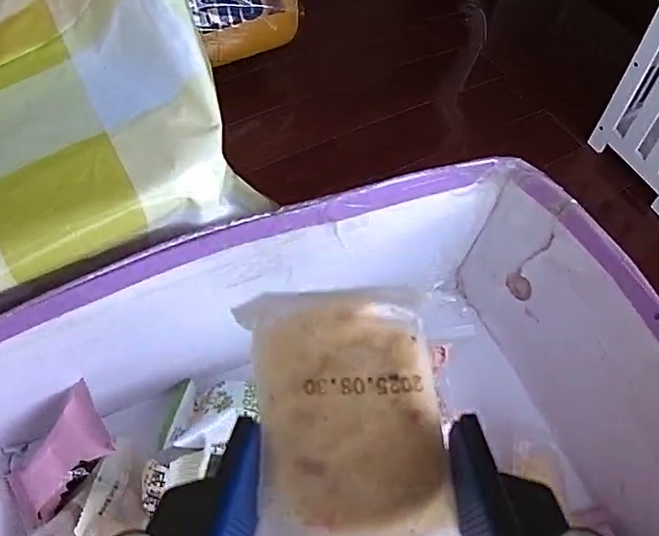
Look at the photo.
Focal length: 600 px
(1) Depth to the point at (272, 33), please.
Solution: The camera is 103.3 centimetres from the point at (272, 33).
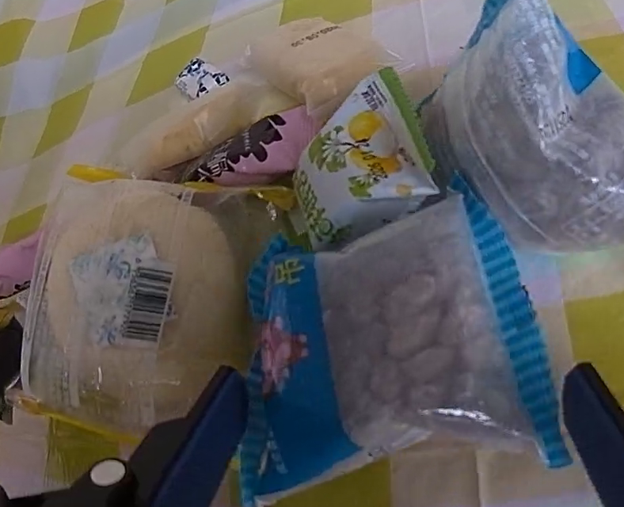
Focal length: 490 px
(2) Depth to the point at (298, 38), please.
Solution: The camera is 20.6 centimetres from the point at (298, 38).
